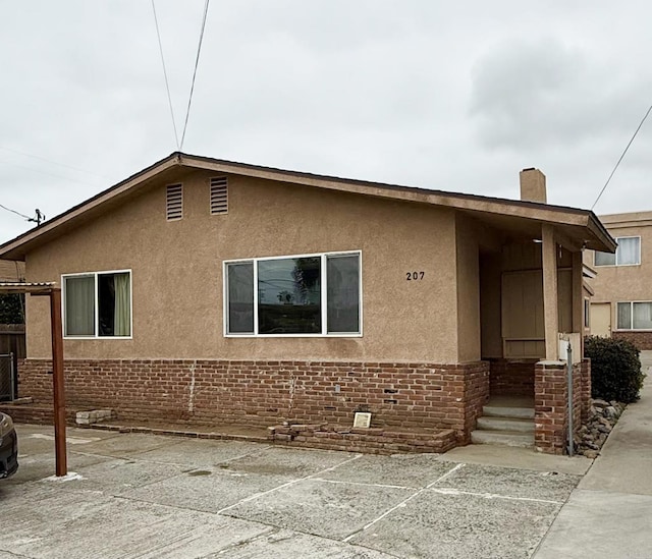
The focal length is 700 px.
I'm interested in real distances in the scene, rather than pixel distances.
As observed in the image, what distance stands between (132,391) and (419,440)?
19.0ft

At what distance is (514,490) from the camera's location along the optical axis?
720 cm

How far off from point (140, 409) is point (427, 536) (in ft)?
25.3

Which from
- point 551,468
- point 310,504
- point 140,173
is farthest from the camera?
point 140,173

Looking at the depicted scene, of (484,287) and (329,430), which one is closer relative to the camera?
(329,430)

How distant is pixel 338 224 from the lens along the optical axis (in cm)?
1041

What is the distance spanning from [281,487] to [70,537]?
228 centimetres

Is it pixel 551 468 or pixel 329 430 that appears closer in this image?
pixel 551 468

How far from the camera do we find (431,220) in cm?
974

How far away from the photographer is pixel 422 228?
9.81m

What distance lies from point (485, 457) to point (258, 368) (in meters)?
3.97

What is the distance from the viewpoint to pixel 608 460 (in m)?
8.67

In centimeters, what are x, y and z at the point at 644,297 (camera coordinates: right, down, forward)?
(1313, 76, 2870)

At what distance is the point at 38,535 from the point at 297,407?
16.5 feet

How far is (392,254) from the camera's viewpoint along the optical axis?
1000cm

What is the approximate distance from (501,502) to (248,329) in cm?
561

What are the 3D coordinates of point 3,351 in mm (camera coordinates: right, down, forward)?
(-6967, 1563, 15039)

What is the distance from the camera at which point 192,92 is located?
41.5 feet

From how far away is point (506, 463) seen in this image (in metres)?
8.42

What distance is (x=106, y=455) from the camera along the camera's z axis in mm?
9594

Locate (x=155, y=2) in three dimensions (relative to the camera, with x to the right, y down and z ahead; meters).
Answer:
(-2.65, -4.30, 10.80)

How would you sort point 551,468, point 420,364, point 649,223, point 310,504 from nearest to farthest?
1. point 310,504
2. point 551,468
3. point 420,364
4. point 649,223

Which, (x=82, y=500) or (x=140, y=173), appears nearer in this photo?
(x=82, y=500)
